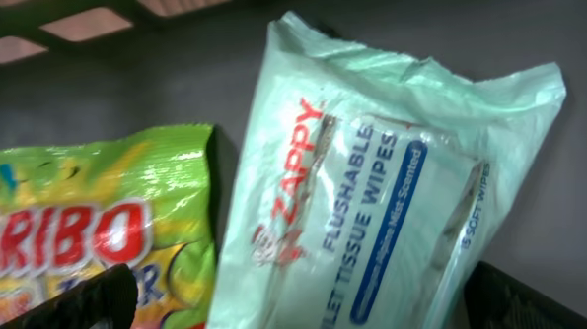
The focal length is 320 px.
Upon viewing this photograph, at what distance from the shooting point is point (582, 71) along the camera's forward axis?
0.092m

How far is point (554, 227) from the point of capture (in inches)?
3.79

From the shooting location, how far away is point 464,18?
97 millimetres

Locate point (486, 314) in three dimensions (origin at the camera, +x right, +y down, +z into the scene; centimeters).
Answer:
(4.9, 3.8, 7.8)

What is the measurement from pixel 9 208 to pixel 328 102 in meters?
0.135

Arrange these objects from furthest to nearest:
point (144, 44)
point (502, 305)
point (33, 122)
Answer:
point (33, 122) → point (144, 44) → point (502, 305)

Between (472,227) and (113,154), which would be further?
(113,154)

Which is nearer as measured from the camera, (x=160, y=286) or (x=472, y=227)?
(x=472, y=227)

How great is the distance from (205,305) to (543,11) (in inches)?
5.67

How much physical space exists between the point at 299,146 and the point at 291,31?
0.037 m

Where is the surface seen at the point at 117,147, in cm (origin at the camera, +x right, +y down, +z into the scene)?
(-6.9, -0.7, 12.7)

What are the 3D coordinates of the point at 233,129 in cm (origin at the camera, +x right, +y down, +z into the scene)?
(-2.2, -1.3, 11.9)

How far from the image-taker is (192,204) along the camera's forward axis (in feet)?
0.367

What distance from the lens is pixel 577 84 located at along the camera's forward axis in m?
0.092

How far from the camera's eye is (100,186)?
0.394 feet

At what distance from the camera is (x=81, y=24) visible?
4.01 inches

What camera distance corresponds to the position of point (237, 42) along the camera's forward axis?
0.369 feet

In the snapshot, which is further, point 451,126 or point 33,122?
point 33,122

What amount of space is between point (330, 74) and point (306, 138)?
0.060ft

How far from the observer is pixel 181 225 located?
0.370 ft

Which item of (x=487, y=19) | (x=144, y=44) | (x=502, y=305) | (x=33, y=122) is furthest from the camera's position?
(x=33, y=122)

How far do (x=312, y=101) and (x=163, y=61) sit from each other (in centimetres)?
6.9

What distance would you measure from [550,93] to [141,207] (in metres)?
0.129
